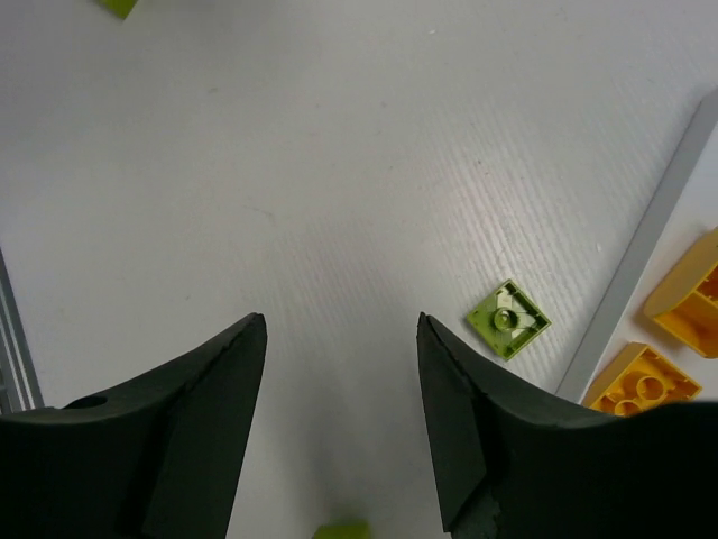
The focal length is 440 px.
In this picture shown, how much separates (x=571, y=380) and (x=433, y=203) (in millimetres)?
126

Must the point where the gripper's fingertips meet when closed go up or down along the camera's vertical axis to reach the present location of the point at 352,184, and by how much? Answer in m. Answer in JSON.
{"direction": "up", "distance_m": 0.074}

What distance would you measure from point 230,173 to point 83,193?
0.391 ft

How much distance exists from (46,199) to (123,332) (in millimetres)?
123

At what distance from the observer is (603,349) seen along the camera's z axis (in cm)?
22.9

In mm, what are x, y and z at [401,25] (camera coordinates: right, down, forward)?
(27, -160, 279)

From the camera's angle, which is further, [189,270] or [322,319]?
[189,270]

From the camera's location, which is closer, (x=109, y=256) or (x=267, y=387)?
(x=267, y=387)

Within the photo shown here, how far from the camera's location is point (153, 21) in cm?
32.0

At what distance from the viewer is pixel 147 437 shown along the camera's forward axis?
6.8 centimetres

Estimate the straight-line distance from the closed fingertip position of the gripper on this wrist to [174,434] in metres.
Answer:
0.077

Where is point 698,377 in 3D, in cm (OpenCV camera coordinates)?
(17.8, 5.3, 22.8)

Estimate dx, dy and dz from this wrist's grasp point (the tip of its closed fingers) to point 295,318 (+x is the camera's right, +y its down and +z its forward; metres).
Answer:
(-0.034, 0.010, 0.130)

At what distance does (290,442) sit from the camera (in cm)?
27.3

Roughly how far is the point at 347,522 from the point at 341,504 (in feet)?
0.035

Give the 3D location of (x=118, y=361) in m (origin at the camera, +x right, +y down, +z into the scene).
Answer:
(-0.168, 0.059, 0.304)

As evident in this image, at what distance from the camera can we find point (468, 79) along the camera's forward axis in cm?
26.7

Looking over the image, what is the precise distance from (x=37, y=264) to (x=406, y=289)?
0.276 metres

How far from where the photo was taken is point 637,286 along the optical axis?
0.234m

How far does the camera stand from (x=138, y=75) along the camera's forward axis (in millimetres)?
319

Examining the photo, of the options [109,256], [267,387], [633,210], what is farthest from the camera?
[109,256]

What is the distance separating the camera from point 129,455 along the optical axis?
6.3cm

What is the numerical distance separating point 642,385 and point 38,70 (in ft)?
1.523

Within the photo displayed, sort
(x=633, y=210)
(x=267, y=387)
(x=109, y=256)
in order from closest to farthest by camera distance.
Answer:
(x=633, y=210), (x=267, y=387), (x=109, y=256)

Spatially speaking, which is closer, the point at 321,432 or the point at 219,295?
the point at 321,432

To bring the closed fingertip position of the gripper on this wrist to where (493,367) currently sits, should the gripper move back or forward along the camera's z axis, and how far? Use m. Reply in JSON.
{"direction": "back", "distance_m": 0.051}

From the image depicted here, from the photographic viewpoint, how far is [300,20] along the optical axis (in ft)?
0.966
